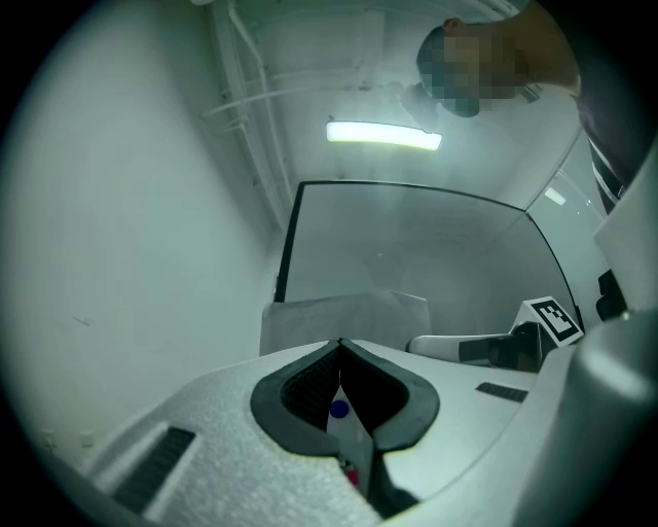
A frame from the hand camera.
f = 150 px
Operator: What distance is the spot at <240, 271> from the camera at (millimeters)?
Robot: 1825
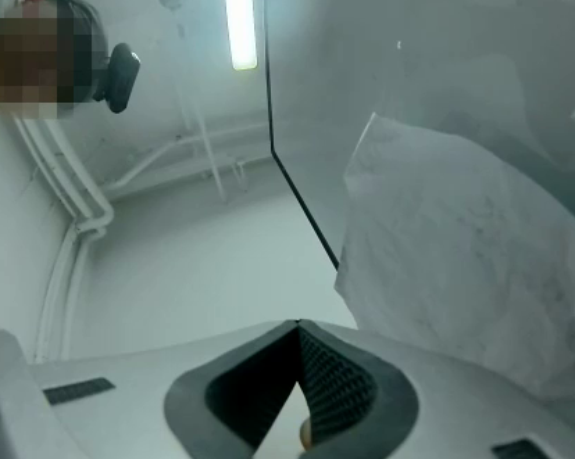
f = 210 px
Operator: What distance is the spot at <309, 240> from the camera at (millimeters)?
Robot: 1782
